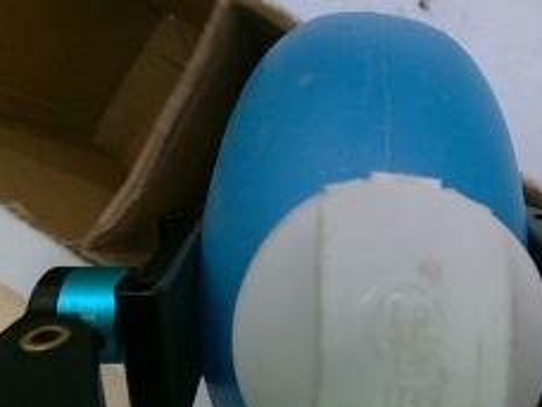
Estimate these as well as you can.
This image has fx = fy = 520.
### Please tell me the depth of the point at (82, 379) as seen from the camera. Answer in centimeters. A rough figure will do.
6

### The point at (184, 34): more than 20 cm from the lens or not?
yep

### Which is farther out, the point at (141, 20) or the point at (55, 213)?
point at (141, 20)

### the depth at the point at (41, 298)? Answer in centimeters. A rough figure will do.
9

